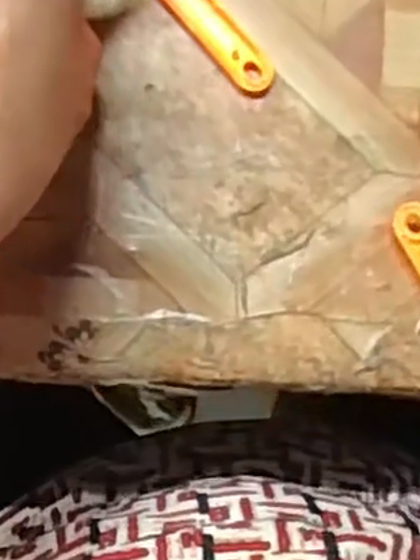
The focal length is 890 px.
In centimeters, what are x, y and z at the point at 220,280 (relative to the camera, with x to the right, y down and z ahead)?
(0.4, 0.0, 31.1)

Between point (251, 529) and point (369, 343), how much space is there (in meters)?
0.076

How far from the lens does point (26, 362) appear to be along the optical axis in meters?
0.305

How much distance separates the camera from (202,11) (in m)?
0.320

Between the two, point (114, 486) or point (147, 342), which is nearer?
point (147, 342)

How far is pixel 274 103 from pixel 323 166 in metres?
0.029

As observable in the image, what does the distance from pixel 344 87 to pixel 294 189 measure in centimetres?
4.2

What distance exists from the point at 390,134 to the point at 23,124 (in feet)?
0.479

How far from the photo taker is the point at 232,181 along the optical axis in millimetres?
316

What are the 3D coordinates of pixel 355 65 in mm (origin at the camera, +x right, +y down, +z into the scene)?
(53, -77, 324)

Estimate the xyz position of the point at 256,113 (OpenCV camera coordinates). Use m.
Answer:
(0.017, -0.059, 0.320)

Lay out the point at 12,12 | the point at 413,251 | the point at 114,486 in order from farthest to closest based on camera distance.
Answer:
the point at 114,486 → the point at 413,251 → the point at 12,12

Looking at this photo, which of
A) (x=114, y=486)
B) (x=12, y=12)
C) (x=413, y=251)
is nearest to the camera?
(x=12, y=12)

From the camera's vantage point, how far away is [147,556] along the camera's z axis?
11.50 inches

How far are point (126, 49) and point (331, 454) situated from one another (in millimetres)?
203

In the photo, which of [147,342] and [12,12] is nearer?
[12,12]

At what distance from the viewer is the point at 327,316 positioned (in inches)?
12.25

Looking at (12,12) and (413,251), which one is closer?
(12,12)

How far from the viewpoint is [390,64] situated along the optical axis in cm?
32.4

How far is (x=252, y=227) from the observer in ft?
1.031

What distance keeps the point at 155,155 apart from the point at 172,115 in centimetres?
1.6

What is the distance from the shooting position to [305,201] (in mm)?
316

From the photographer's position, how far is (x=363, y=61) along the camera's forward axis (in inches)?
12.75
